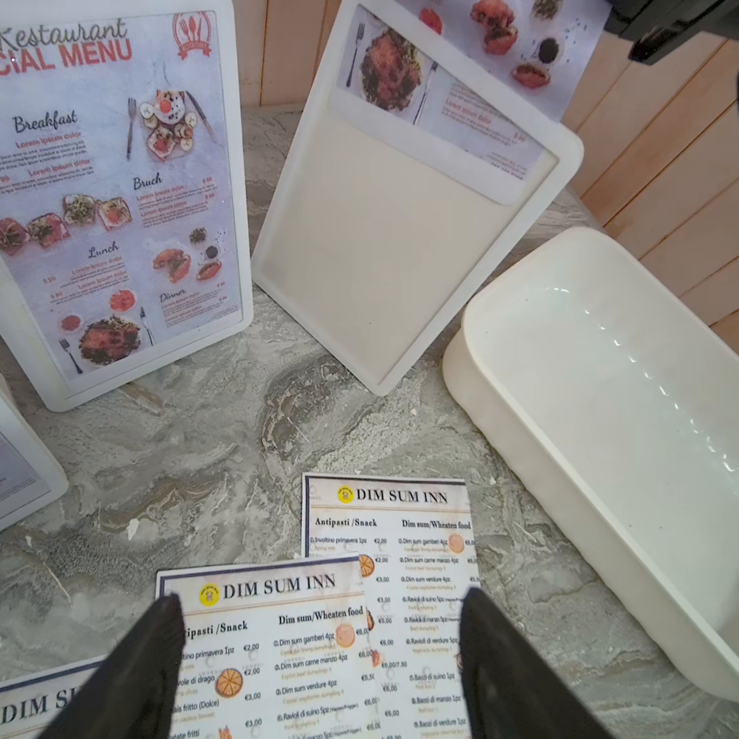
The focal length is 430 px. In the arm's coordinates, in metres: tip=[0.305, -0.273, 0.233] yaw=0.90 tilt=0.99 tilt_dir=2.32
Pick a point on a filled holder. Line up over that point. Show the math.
Filled holder: pixel (36, 193)
Spot straight below the gripper: (246, 617)
Error right in the picture ≈ -0.130 m
Error up in the picture ≈ 0.175 m
Picture right, in the arm's axes = (cos(yaw), sin(yaw)) = (cos(0.90), sin(0.90)) = (0.622, 0.783)
Picture up, in the arm's axes = (-sin(yaw), cos(yaw)) = (-0.783, 0.622)
Move = error right × picture right + error up × picture up = -0.130 × (0.622, 0.783) + 0.175 × (-0.783, 0.622) = (-0.218, 0.007) m
New position = tip + move = (0.305, -0.273) + (-0.218, 0.007) = (0.087, -0.266) m
Length of the move = √((-0.218)² + 0.007²) = 0.218 m
Lined up before the move (within 0.02 m)? 0.218 ≥ 0.02, so no
